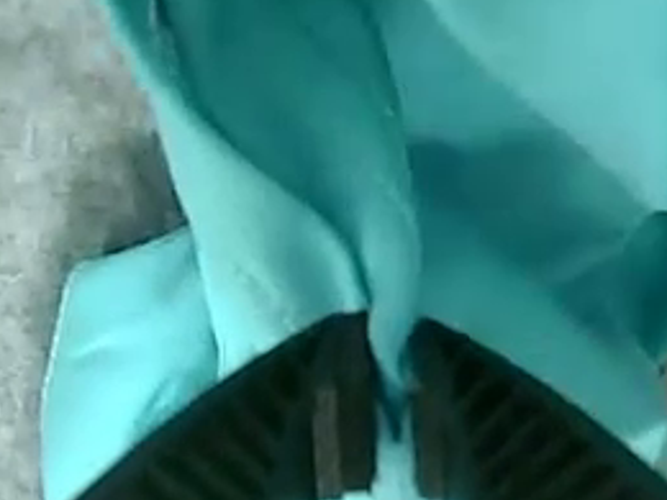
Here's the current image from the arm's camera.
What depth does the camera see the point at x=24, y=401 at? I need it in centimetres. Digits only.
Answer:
21.8
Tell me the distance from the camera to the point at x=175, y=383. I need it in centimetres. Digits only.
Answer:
19.7
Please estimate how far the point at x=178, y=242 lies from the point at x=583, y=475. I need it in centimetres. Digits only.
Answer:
10.3
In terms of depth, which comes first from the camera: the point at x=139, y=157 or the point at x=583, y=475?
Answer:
point at x=583, y=475
